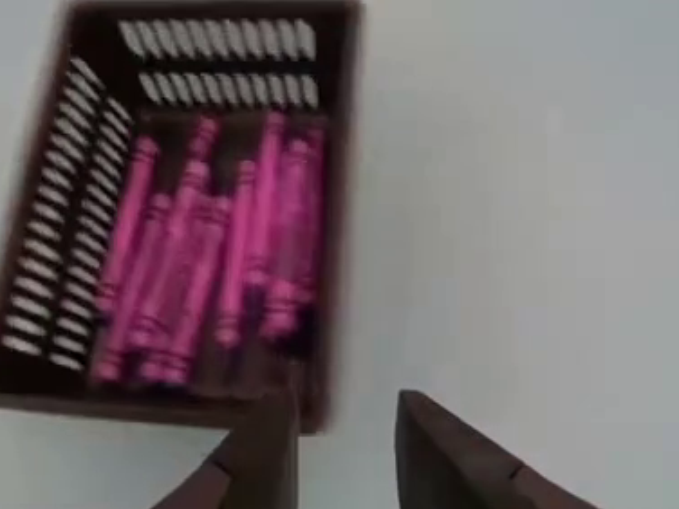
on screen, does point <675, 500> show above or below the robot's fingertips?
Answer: Below
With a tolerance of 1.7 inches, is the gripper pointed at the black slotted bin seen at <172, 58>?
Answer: No
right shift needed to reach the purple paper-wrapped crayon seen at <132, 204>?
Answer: No
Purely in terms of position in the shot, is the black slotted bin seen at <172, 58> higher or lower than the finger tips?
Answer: Higher
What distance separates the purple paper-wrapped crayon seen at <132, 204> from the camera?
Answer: 9.5 inches
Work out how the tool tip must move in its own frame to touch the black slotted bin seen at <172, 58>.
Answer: Left 2.4 inches, up 2.8 inches, forward 6.5 inches
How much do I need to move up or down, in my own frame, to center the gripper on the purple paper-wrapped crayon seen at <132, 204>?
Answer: Up 0.6 inches
